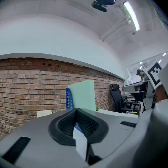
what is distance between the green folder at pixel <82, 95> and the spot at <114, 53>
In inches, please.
about 101.0 in
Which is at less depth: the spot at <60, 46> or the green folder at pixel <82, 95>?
the green folder at pixel <82, 95>
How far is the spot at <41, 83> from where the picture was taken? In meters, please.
about 0.430 m
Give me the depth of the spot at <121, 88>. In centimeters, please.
about 200.3 cm
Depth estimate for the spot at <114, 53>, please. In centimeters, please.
about 188.6 cm
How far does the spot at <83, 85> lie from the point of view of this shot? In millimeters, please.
about 279 mm
